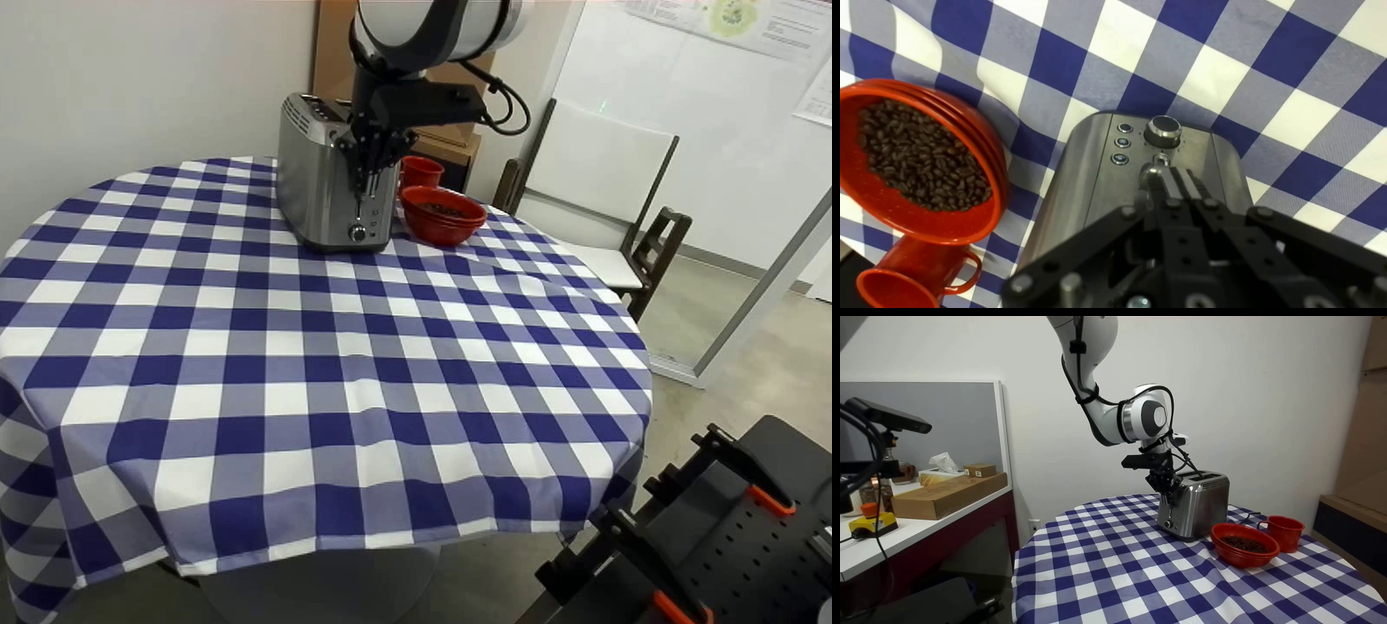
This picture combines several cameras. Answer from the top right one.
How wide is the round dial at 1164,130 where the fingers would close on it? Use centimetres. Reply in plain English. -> For the round dial at 1164,130, the width is 2.4cm.
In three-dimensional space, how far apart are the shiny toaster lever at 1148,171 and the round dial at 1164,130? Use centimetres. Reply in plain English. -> The distance from the shiny toaster lever at 1148,171 to the round dial at 1164,130 is 3.9cm.
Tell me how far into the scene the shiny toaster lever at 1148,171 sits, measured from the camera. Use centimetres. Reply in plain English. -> The shiny toaster lever at 1148,171 lies at roughly 18.5cm from the camera.
